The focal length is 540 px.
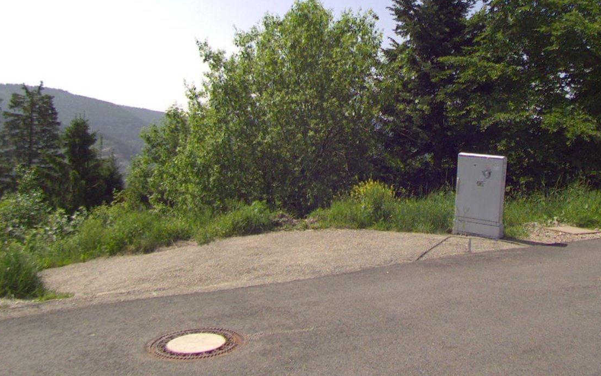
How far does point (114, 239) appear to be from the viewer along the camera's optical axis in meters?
9.56

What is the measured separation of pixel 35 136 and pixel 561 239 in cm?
5809

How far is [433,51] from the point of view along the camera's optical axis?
16.3 metres

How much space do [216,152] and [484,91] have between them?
7238 mm

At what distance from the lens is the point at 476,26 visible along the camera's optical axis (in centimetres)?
1488

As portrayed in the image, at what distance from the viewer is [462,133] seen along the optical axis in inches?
649

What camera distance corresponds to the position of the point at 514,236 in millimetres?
8892

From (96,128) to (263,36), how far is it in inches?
844

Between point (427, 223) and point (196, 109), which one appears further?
point (196, 109)

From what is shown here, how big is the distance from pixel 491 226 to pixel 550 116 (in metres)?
4.58

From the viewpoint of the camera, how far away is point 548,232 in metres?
9.14

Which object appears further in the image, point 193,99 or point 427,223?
point 193,99

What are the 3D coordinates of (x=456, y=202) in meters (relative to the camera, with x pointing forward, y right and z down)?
(9.25, 2.69, 0.24)

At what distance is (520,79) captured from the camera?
51.3 ft

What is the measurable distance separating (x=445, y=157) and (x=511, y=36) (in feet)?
18.1

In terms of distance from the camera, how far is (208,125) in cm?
1465

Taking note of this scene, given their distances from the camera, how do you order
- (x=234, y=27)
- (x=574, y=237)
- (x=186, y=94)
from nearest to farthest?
(x=574, y=237) < (x=234, y=27) < (x=186, y=94)

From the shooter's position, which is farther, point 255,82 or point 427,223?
point 255,82

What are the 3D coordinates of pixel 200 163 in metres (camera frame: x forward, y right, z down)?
(14.95, -2.69, -0.66)

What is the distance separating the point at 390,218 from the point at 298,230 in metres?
1.66

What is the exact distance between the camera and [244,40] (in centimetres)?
1449

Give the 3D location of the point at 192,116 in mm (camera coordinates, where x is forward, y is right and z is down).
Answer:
(15731, -3093, -1991)

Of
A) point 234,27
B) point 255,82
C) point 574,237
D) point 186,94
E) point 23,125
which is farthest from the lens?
point 23,125
